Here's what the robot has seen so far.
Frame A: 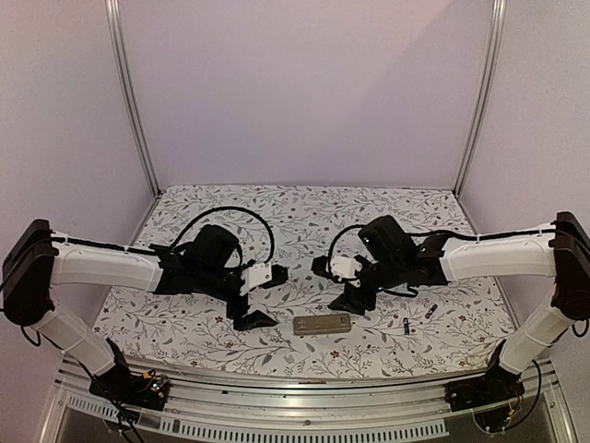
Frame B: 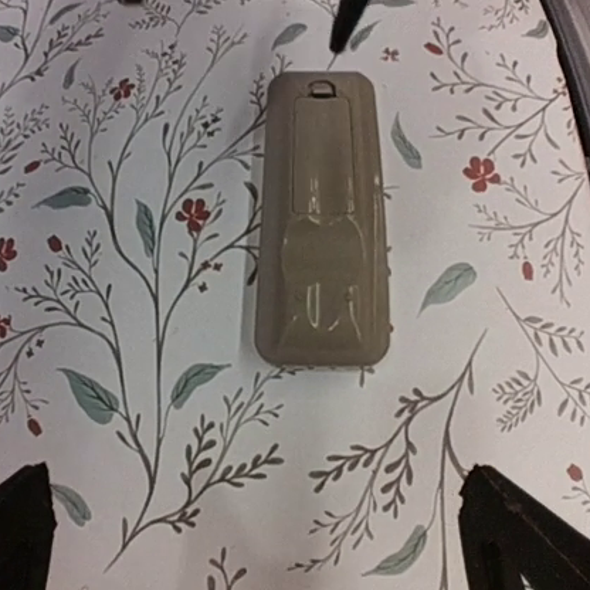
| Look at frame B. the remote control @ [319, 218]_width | 1.8 inches |
